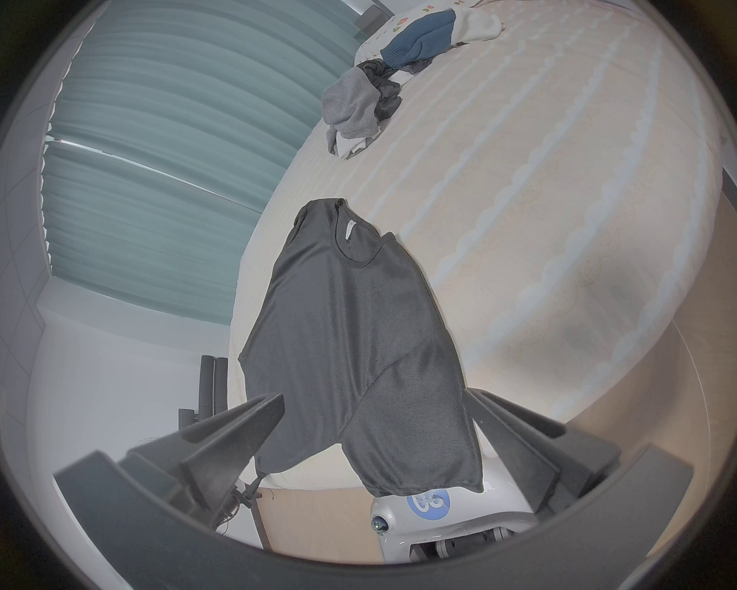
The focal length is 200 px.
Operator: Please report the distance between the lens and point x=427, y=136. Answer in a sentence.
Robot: Point x=427, y=136 sits about 24 cm away.
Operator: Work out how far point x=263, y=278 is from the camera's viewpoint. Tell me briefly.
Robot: About 67 cm.
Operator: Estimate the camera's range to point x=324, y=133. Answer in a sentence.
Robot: That's 69 cm.
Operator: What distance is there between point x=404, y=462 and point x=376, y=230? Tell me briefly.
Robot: Around 28 cm.
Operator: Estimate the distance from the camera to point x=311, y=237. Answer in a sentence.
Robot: Point x=311, y=237 sits about 40 cm away.
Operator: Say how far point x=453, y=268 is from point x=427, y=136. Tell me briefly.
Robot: Around 22 cm.
